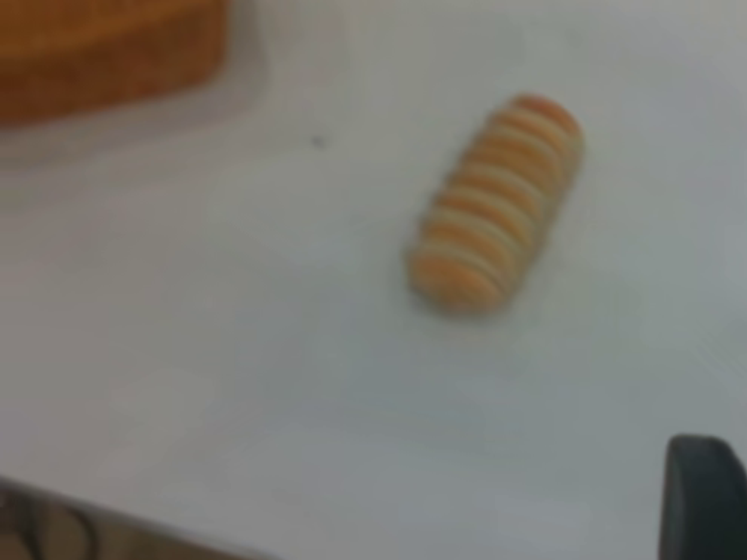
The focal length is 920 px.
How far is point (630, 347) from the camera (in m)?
0.494
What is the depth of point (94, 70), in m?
0.530
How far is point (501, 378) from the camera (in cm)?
48.3
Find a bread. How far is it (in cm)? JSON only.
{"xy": [495, 204], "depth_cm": 48.9}
